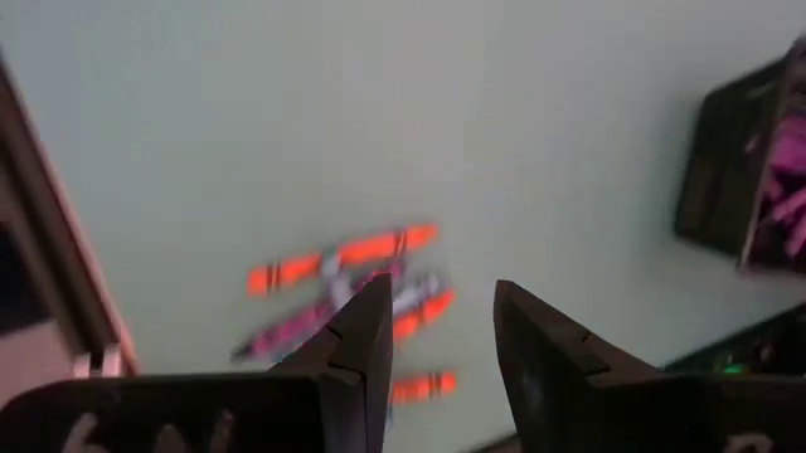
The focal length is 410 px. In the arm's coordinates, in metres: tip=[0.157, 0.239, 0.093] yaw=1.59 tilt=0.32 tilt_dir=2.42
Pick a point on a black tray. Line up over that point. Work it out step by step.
Black tray: pixel (737, 165)
Going straight down, the gripper lands at: (385, 245)
Offset right in the image ≈ 0.176 m
Offset up in the image ≈ 0.039 m
Image right, in the arm's axes = (cos(yaw), sin(yaw)) = (cos(1.59), sin(1.59)) = (-0.019, 1.000)
Image up, in the arm's axes = (-sin(yaw), cos(yaw)) = (-1.000, -0.019)
Move = offset right × image right + offset up × image up = 0.176 × (-0.019, 1.000) + 0.039 × (-1.000, -0.019) = (-0.042, 0.175) m
Target = tip + move = (0.157, 0.239) + (-0.042, 0.175) = (0.115, 0.414) m
Length of the move = √((-0.042)² + 0.175²) = 0.180 m
Lined up before moving (within 0.02 m)? 0.180 ≥ 0.02, so no
